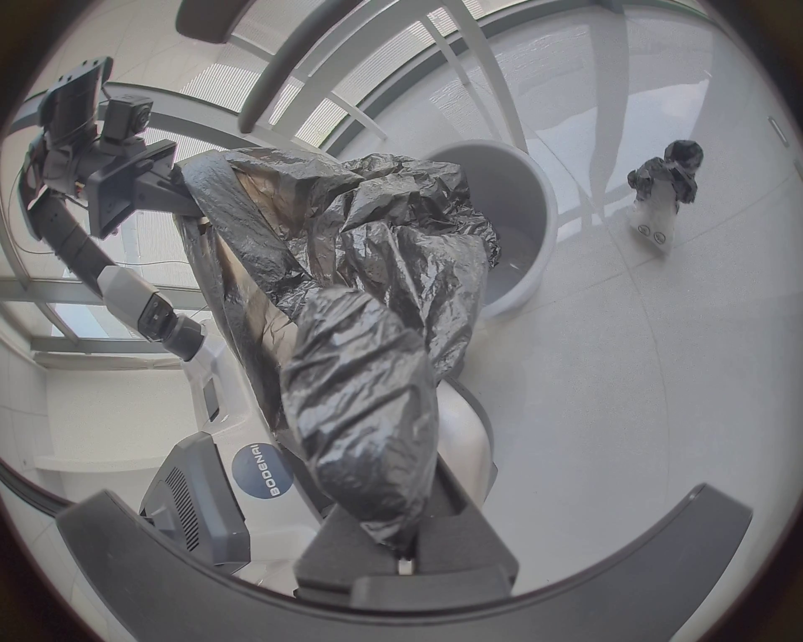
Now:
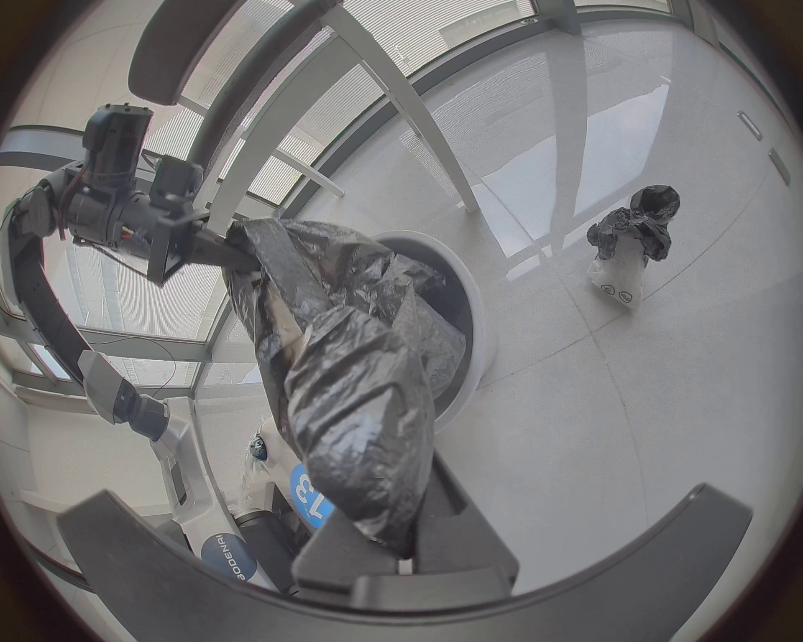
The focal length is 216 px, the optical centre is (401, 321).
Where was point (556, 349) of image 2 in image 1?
[596, 281]
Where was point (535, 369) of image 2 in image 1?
[577, 297]
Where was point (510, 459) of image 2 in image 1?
[547, 386]
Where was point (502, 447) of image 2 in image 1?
[541, 373]
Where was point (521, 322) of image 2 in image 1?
[565, 254]
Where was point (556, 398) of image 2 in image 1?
[594, 327]
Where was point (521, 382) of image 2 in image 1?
[563, 309]
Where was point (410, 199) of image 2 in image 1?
[458, 140]
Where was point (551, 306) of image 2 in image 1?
[593, 241]
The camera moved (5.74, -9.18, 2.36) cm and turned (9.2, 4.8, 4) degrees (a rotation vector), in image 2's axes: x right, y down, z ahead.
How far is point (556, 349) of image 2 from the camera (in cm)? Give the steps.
In image 1: (596, 281)
Lens distortion: too large to triangulate
Depth ≈ 31.6 cm
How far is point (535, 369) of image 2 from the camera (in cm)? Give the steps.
In image 1: (577, 297)
Lens distortion: too large to triangulate
Depth ≈ 33.2 cm
